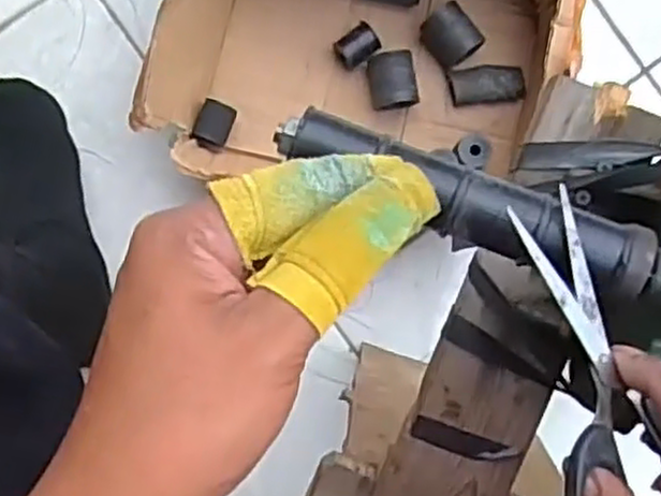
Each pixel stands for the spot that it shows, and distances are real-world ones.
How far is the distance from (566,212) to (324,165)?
0.107 m

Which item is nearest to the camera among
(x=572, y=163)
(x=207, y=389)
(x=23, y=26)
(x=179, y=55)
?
(x=207, y=389)

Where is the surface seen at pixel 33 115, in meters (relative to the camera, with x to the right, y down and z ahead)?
(-0.281, -0.125, 0.777)

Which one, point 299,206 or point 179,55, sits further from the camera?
point 179,55

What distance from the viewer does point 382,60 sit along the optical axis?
2.560 feet

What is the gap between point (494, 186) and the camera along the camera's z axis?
1.113ft

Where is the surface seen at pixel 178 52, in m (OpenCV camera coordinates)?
(-0.135, -0.174, 0.728)

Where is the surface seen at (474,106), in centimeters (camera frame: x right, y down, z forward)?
(14.1, -13.7, 79.2)

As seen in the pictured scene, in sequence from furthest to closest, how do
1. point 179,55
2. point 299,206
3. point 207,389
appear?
point 179,55 > point 299,206 > point 207,389

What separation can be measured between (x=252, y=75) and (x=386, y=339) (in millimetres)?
288

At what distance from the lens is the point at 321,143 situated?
1.117 ft

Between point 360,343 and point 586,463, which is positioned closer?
point 586,463

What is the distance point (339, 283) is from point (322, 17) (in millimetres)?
579

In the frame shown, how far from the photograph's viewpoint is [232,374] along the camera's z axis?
0.252m

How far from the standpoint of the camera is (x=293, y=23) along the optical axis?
79.5 cm

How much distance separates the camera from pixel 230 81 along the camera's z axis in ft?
2.611

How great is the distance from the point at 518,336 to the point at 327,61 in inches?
17.32

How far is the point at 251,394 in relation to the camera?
0.255m

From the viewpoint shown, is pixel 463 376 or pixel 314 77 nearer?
pixel 463 376

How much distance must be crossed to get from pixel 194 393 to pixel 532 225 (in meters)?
0.159

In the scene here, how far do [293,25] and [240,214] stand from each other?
0.560 meters

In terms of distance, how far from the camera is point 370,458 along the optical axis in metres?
0.505

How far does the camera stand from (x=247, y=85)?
799mm
